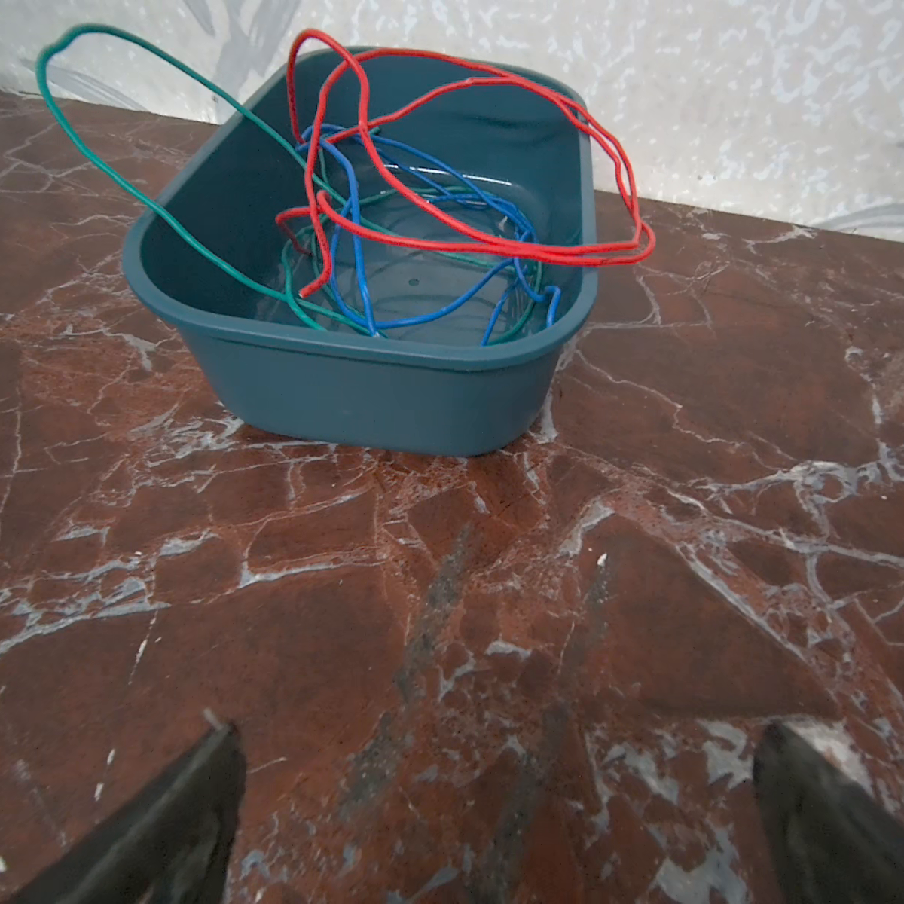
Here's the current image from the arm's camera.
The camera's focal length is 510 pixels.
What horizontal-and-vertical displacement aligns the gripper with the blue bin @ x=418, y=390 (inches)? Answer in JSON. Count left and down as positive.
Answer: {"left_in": 0.9, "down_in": -1.1}
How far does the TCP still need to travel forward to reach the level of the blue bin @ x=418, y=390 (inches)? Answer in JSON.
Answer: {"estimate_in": 4.1}
